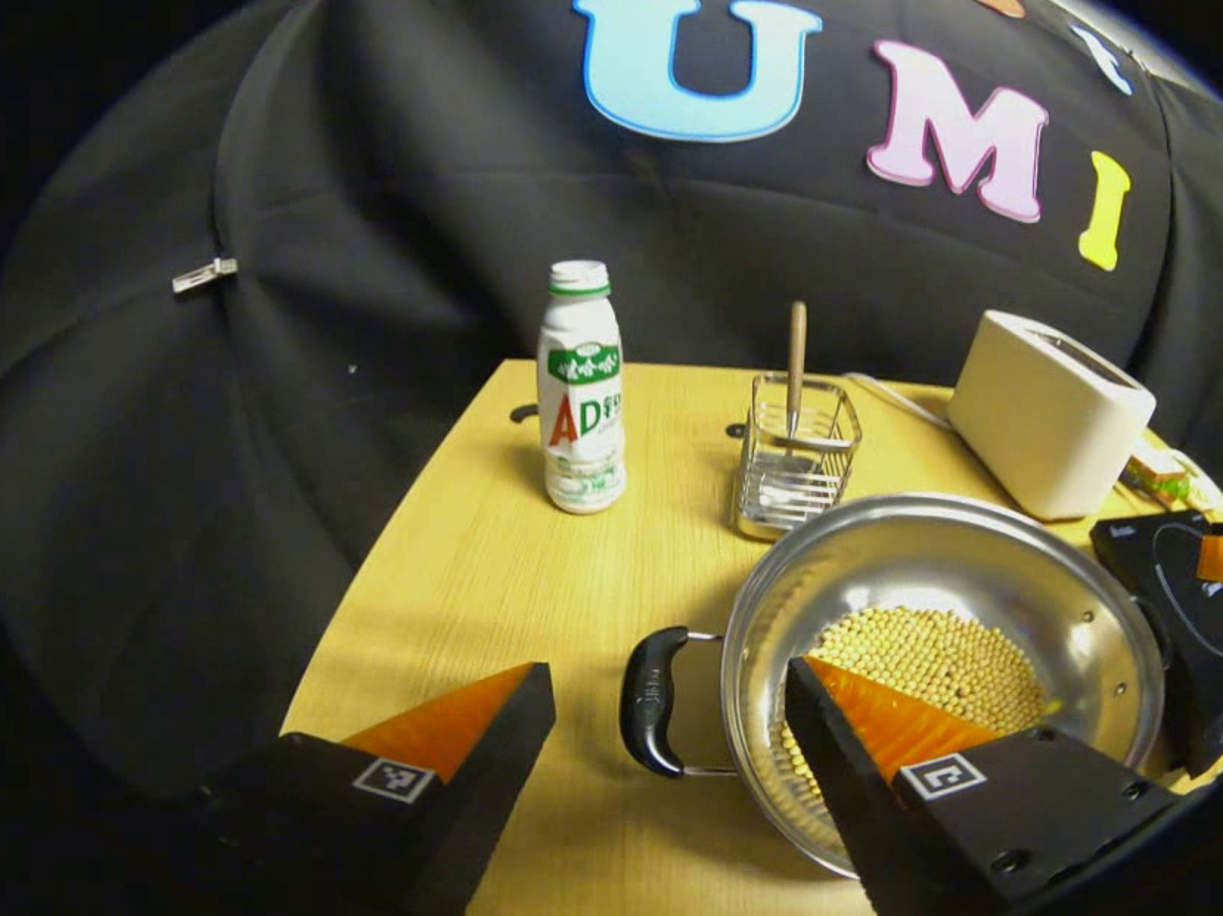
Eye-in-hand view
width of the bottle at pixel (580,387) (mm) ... 53
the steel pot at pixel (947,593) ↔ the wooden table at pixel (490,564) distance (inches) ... 12.2
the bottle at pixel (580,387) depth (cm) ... 28.7
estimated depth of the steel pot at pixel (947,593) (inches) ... 10.8
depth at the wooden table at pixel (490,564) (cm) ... 29.5
